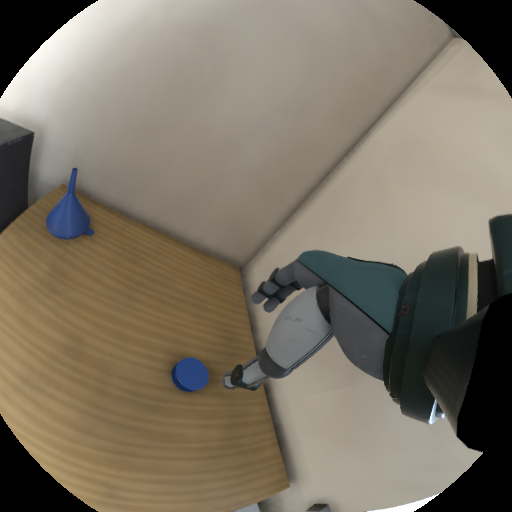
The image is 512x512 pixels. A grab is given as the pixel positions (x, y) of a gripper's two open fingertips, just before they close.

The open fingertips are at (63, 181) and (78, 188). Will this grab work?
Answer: Yes

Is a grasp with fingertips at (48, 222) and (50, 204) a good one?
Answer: No

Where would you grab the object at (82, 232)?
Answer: [[60, 196], [77, 178]]

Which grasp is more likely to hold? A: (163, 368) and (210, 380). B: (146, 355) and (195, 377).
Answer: A

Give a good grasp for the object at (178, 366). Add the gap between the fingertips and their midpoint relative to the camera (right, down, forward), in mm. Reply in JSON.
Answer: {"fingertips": [[175, 356], [201, 394]], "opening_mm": 75, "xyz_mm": [-108, 190, 229]}

